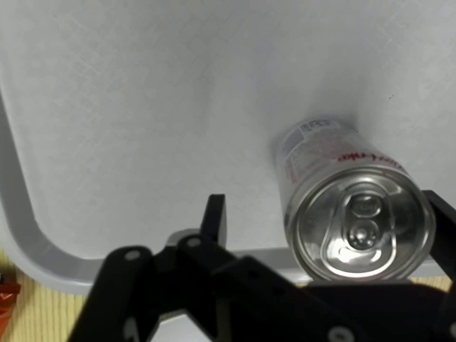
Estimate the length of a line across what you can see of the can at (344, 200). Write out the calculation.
True size ≈ 5.1 cm
Edge pixels: (282, 209), (420, 190)
Size in the image = √((420 − 282)² + (209 − 190)²) = 139 px
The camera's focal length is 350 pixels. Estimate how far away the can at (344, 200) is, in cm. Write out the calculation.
Depth = focal length × true size / size in the image = 350 × 5.1 / 139 = 12.8 cm
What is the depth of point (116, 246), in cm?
25.1
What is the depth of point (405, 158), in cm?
23.0
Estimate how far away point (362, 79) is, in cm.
21.6
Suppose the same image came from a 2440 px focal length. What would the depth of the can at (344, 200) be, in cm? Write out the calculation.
Depth = focal length × true size / size in the image = 2440 × 5.1 / 139 = 89.5 cm
